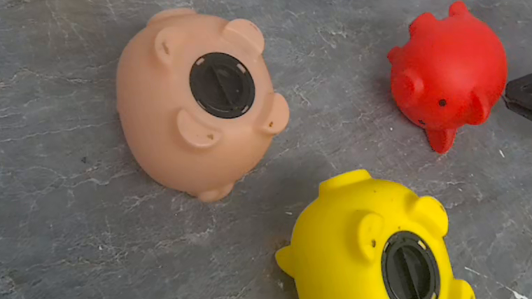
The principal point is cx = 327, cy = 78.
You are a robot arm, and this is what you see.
Express the location of the red pig relative to the camera as a 3D vector in cm, with the axes being x forward, y right, z up.
(43.7, 11.5, 1.5)
